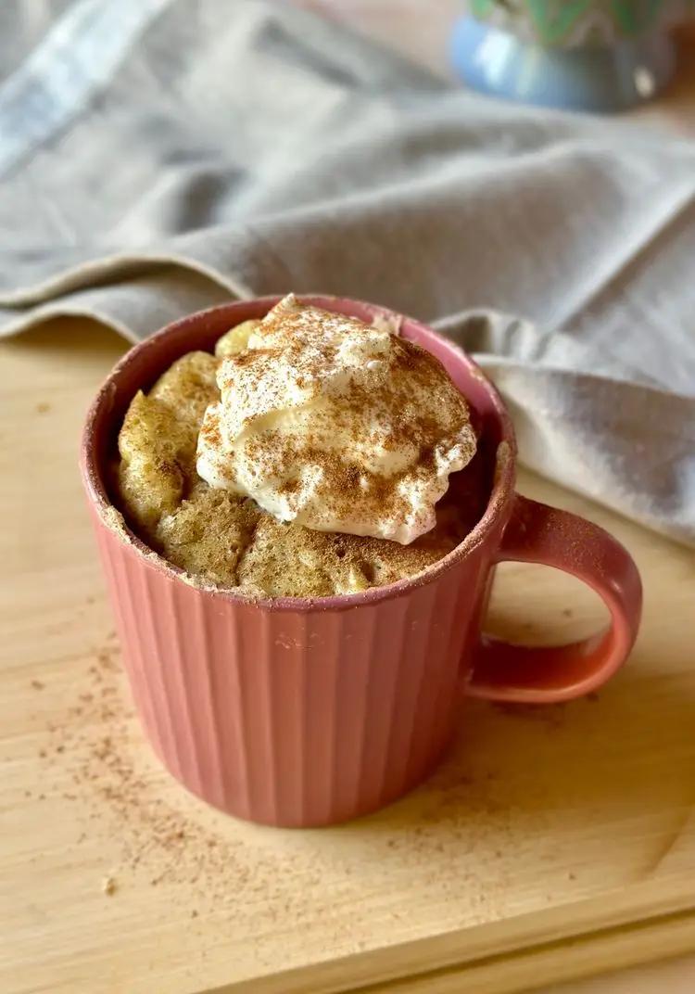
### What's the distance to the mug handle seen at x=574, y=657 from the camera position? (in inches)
~15.2 inches

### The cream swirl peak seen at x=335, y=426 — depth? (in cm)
~33.9 centimetres

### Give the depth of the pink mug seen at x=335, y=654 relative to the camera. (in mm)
~337 millimetres

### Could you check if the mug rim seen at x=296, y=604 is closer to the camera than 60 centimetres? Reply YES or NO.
YES

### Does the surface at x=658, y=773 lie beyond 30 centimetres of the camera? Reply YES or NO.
YES

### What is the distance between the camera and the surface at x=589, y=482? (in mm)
~446 millimetres

